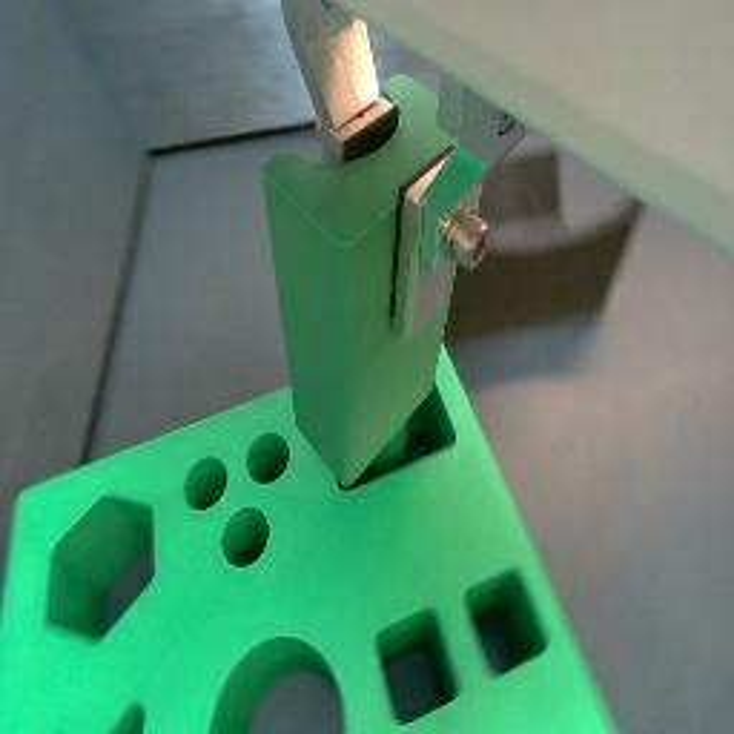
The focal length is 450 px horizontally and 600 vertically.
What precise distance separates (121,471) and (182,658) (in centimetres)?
8.2

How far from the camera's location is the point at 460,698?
17.2 centimetres

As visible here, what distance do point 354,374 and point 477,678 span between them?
0.106m

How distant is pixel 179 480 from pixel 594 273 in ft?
0.895

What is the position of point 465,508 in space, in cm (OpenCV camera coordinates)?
(5.0, 4.8, 20.7)

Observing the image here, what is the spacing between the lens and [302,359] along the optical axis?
16.4 centimetres

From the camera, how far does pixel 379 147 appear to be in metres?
0.132

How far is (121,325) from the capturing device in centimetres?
34.7

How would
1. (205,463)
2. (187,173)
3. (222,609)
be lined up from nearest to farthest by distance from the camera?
(222,609)
(205,463)
(187,173)

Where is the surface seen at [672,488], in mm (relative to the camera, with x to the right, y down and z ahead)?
(182, 52, 257)

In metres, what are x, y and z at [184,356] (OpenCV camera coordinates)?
(-0.127, -0.007, 0.327)

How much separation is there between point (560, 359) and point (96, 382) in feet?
1.060

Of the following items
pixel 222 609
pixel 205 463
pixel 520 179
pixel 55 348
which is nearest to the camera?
pixel 222 609

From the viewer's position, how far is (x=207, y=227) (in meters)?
0.396

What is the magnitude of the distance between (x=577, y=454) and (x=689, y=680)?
97 mm

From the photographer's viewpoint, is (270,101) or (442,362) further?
(270,101)

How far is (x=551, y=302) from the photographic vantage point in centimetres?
30.8

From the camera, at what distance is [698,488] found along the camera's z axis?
0.256m

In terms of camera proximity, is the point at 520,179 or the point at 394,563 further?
the point at 520,179

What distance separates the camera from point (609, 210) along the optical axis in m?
0.371

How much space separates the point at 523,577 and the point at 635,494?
0.365 ft

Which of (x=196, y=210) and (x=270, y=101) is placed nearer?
(x=196, y=210)

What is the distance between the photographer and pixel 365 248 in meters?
0.118
